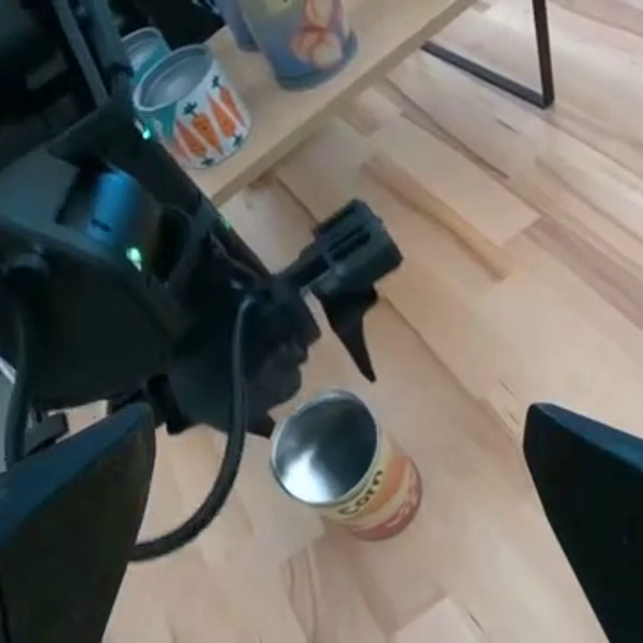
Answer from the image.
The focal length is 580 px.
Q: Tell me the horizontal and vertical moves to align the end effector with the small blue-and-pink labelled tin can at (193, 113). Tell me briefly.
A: Approximately 8.0 centimeters left and 5.3 centimeters up.
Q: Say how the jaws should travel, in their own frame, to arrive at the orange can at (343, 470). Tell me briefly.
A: You'd move 1.6 centimeters right, 13.3 centimeters down and 17.7 centimeters forward.
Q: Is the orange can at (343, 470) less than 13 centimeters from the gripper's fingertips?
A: no
